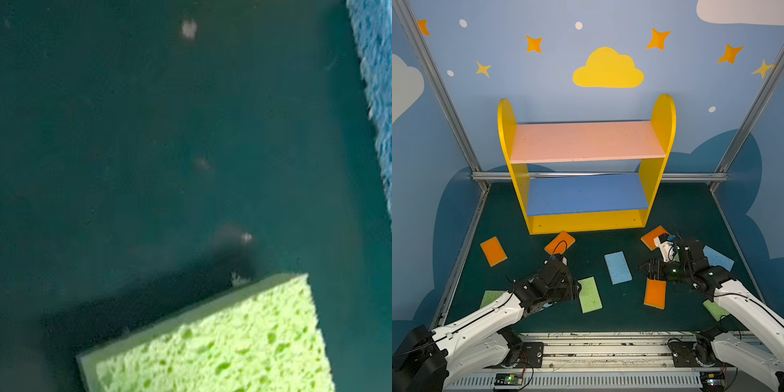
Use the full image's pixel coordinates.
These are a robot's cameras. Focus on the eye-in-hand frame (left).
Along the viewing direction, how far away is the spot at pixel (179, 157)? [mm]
about 164 millimetres
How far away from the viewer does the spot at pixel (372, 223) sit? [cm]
about 20.4 centimetres
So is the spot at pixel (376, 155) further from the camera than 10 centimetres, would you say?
yes
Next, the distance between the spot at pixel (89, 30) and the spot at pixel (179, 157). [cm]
about 4.1 centimetres
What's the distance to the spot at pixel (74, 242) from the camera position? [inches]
about 5.6 inches
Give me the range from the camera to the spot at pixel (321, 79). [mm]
about 199 millimetres
